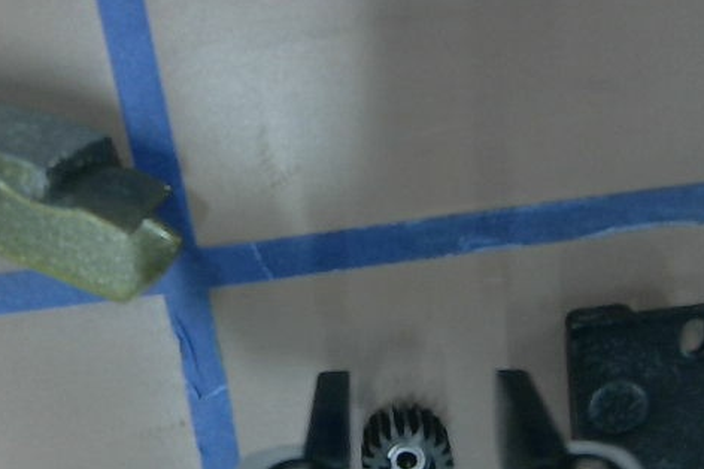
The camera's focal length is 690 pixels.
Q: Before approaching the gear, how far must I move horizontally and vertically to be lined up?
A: 0.004 m to the left and 0.011 m down to line up with the gear.
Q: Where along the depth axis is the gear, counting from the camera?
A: I'd estimate 0.165 m.
